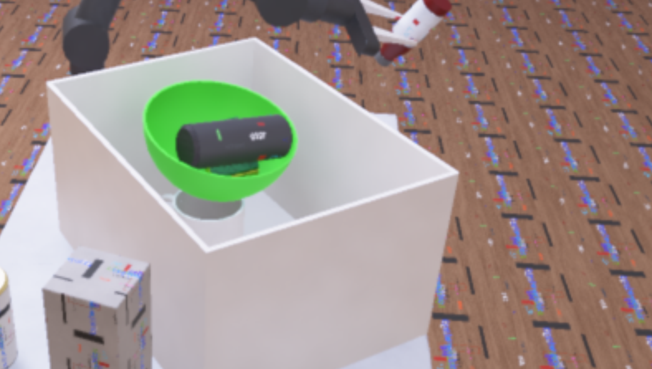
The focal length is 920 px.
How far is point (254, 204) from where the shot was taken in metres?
1.303

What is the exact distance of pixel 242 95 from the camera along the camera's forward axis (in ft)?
3.882

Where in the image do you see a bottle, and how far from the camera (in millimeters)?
(416, 25), 1468 millimeters

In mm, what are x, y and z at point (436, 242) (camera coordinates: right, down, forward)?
(117, 63, 1025)

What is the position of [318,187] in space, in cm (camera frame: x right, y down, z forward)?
(-1.0, 0.4, 120.9)

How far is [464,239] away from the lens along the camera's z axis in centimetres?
258.9

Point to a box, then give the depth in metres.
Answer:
(100, 356), 0.799 metres

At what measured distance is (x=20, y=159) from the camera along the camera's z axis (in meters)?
2.747

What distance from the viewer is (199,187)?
41.48 inches

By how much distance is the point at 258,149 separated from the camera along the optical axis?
3.513 ft

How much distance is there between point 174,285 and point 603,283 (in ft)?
5.840

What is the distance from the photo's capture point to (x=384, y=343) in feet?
3.485

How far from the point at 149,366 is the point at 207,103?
416 millimetres

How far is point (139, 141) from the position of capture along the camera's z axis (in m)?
1.216
